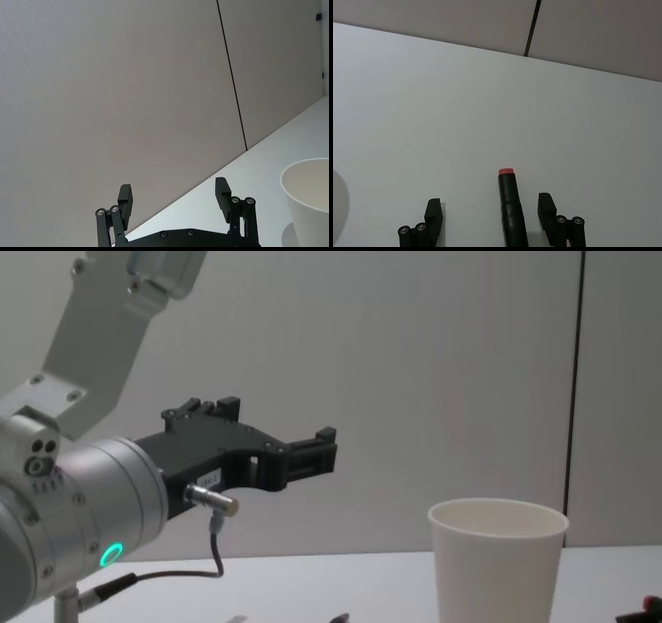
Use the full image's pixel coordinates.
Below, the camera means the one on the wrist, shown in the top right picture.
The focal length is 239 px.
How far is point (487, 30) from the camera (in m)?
0.278
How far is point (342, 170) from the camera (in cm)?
21.2
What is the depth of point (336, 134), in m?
0.231
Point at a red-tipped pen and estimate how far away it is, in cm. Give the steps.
Pixel: (507, 196)
Opposite edges: (501, 214), (522, 210)
Apparent size = √((522 - 501)² + (214 - 210)²) = 21 px
Actual size ≈ 1.5 cm
Depth = focal length × actual size / apparent size = 239 × 1.5 / 21 = 17.1 cm
